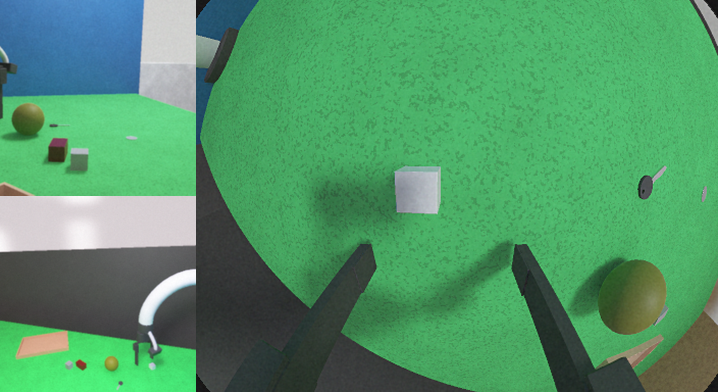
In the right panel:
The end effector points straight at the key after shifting 167 mm to the right and 49 mm up.
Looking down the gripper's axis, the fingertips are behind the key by 8 mm.
